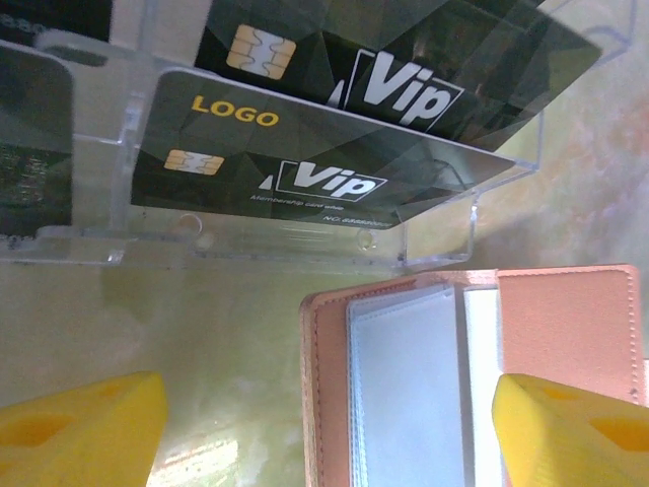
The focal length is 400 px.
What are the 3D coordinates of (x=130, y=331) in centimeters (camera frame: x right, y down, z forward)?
(-5.1, 2.3, 10.4)

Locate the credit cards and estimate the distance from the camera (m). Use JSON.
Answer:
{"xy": [305, 172], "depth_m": 0.094}

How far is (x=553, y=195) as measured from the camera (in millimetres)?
207

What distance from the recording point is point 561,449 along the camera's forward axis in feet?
0.215

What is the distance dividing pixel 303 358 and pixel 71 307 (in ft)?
0.194

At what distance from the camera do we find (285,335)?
0.415ft

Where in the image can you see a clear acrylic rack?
(255, 245)

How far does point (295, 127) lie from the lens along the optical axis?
7.6cm

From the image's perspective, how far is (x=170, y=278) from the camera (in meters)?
0.110

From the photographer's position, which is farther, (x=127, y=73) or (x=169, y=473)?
(x=169, y=473)

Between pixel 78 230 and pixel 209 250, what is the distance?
3.3cm

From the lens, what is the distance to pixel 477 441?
0.497 feet

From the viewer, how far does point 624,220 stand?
0.247m

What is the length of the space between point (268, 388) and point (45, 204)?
3.10 inches

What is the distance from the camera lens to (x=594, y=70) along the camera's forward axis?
0.234m

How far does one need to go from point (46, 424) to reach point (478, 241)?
0.529 ft

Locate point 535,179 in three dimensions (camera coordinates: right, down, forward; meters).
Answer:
(0.107, -0.032, 0.200)

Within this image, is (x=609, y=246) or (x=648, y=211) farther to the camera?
(x=648, y=211)

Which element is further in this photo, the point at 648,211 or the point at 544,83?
the point at 648,211
